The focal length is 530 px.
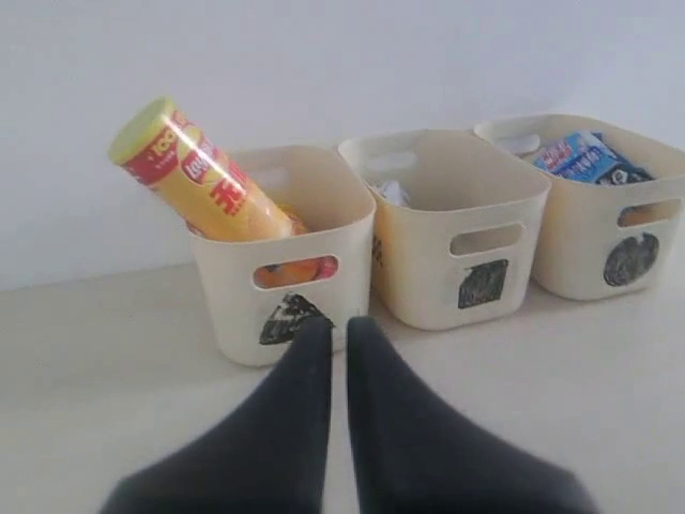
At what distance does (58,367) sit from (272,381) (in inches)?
21.60

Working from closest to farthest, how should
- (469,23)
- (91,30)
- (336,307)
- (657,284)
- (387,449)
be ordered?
(387,449) → (336,307) → (91,30) → (657,284) → (469,23)

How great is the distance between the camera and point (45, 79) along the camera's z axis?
1.896ft

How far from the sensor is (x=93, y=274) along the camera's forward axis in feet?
2.287

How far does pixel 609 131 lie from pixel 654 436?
417mm

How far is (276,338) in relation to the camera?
1.656 ft

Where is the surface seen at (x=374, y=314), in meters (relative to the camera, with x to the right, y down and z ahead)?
(0.039, 0.092, 0.596)

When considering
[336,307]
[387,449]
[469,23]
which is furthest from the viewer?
[469,23]

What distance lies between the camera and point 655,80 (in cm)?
77.9

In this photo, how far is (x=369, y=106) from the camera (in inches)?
26.96

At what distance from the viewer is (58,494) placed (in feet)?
1.350

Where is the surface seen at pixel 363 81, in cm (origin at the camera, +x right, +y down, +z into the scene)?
(3.0, -19.1, 66.7)

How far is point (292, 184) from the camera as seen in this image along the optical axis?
696mm

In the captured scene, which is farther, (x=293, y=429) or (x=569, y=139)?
(x=569, y=139)

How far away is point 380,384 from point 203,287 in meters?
0.438

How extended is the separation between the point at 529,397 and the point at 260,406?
45.0cm

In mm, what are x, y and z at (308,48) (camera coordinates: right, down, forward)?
(-37, -220, 630)

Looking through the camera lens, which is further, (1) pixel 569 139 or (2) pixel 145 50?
(1) pixel 569 139

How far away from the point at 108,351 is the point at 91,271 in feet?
0.562

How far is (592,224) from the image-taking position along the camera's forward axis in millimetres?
543

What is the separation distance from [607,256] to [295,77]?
40.7 cm

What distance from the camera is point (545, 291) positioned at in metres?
0.619
